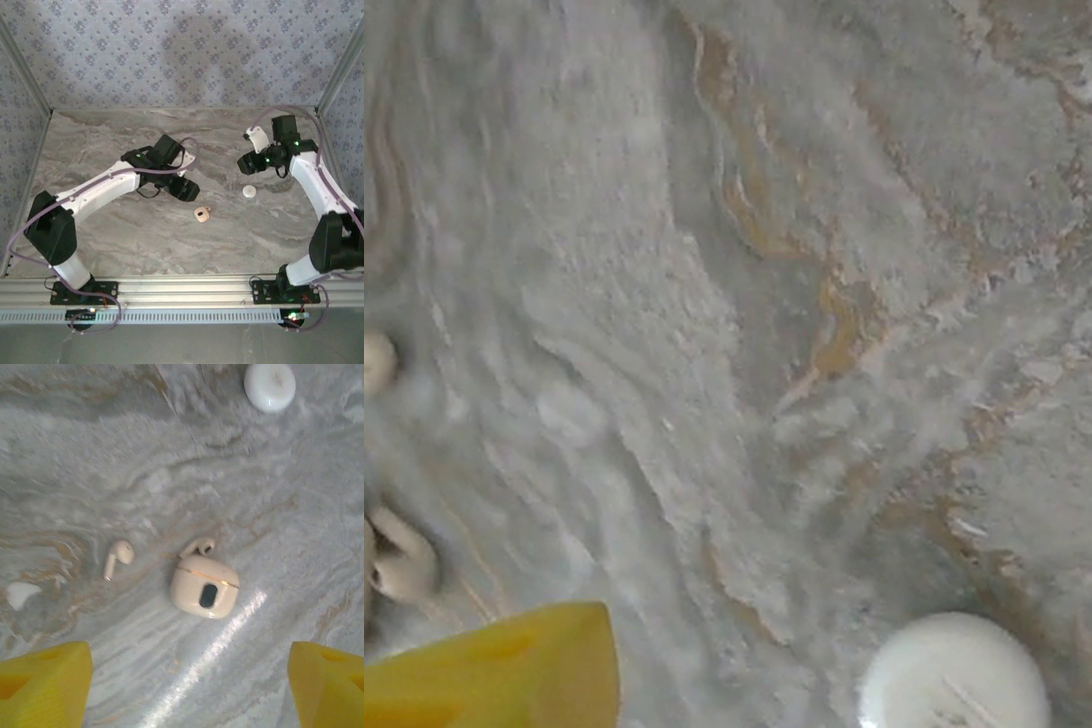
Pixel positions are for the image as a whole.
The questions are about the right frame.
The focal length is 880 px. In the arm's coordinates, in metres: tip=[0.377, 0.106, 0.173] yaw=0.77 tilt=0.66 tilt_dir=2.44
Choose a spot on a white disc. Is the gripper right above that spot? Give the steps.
White disc: pixel (956, 711)
Spot straight below the gripper: (897, 550)
Error right in the picture ≈ 0.014 m
Error up in the picture ≈ -0.039 m
Picture right, in the arm's axes = (cos(yaw), sin(yaw)) = (cos(0.77), sin(0.77)) = (0.718, 0.696)
Picture up, in the arm's axes = (-sin(yaw), cos(yaw)) = (-0.696, 0.718)
Move = error right × picture right + error up × picture up = 0.014 × (0.718, 0.696) + (-0.039) × (-0.696, 0.718) = (0.037, -0.018) m
New position = tip + move = (0.377, 0.106) + (0.037, -0.018) = (0.414, 0.088) m
Length of the move = √(0.037² + (-0.018)²) = 0.041 m
Lined up (within 0.02 m)? 0.041 ≥ 0.02, so no
